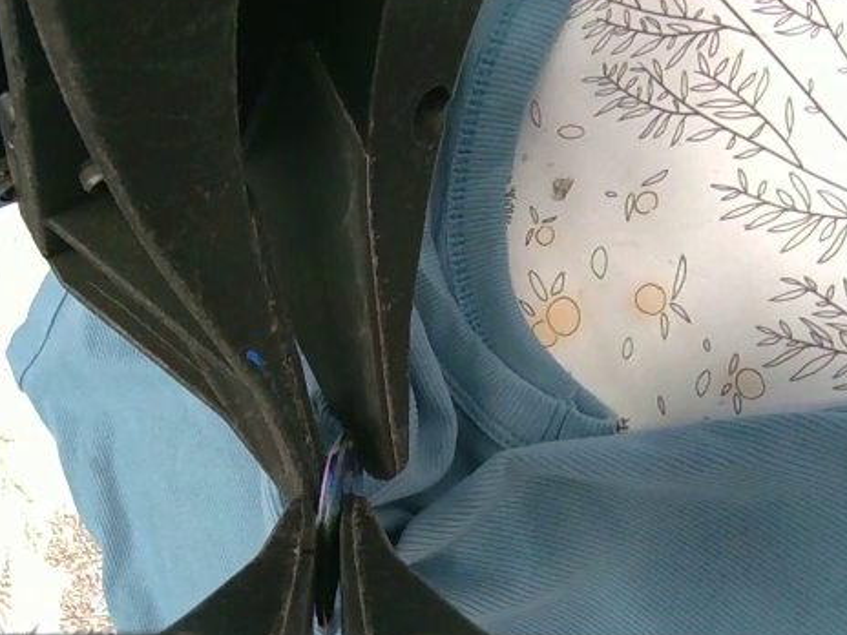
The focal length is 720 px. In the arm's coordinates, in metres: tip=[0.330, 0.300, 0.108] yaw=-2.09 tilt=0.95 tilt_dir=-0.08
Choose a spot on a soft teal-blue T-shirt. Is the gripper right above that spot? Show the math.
Soft teal-blue T-shirt: pixel (763, 530)
Going straight down, the gripper lands at: (443, 481)
Offset right in the picture ~ 0.078 m
Offset up in the picture ~ -0.011 m
Picture right, in the arm's axes = (cos(yaw), sin(yaw)) = (cos(-2.09), sin(-2.09)) = (-0.496, -0.868)
Picture up, in the arm's axes = (-sin(yaw), cos(yaw)) = (0.868, -0.496)
Move = offset right * picture right + offset up * picture up = 0.078 * (-0.496, -0.868) + (-0.011) * (0.868, -0.496) = (-0.048, -0.062) m
New position = tip + move = (0.330, 0.300) + (-0.048, -0.062) = (0.282, 0.238) m
Distance to move = sqrt((-0.048)**2 + (-0.062)**2) = 0.078 m
Lined up (within 0.02 m)? 0.078 >= 0.02, so no
